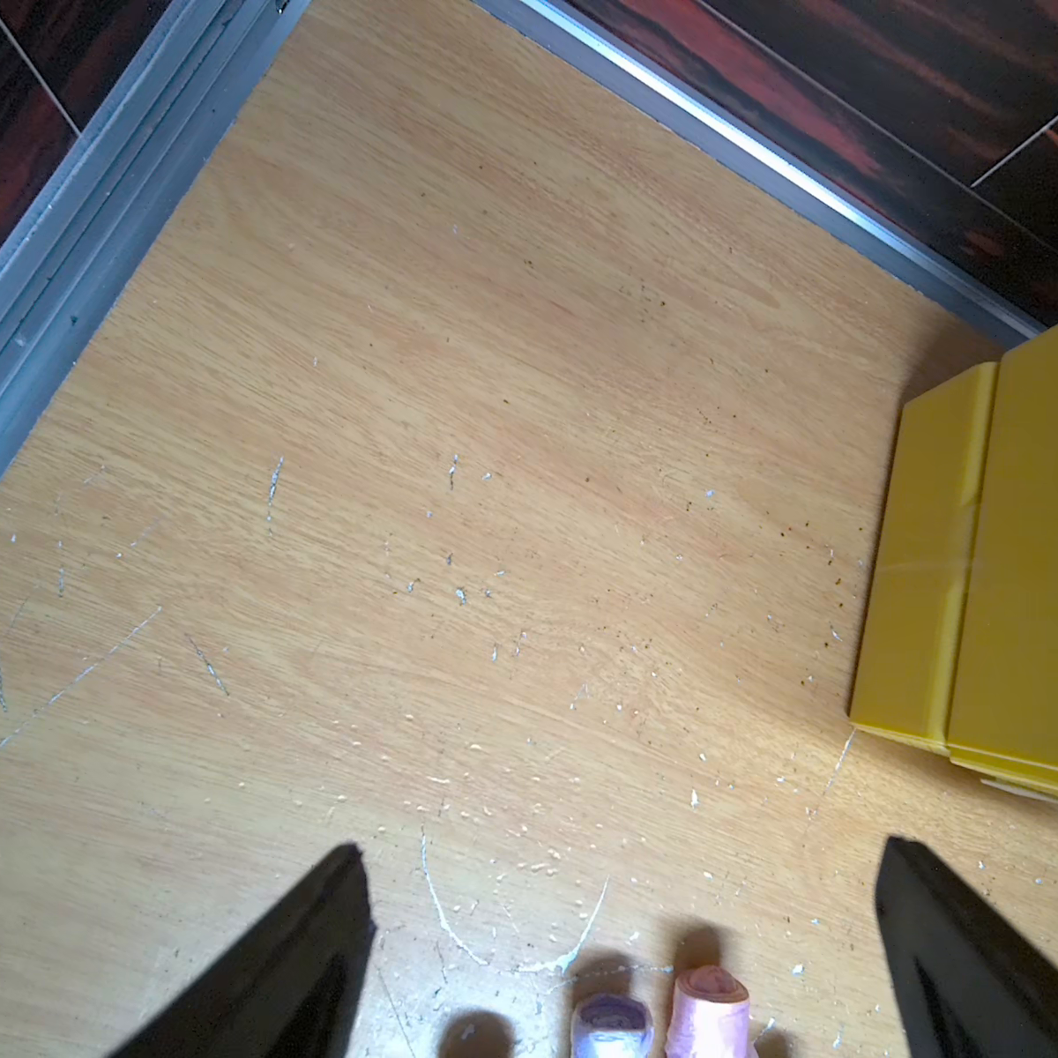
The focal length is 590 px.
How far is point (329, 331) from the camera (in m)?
0.31
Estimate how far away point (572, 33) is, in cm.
37.3
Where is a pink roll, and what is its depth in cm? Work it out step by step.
Pixel: (710, 997)
Endpoints: (673, 1011), (748, 1011)
Size in the image = 748 - 673 = 75 px
True size ≈ 3.7 cm
Depth = focal length · true size / size in the image = 590 · 3.7 / 75 = 29.1 cm
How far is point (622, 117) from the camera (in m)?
0.38
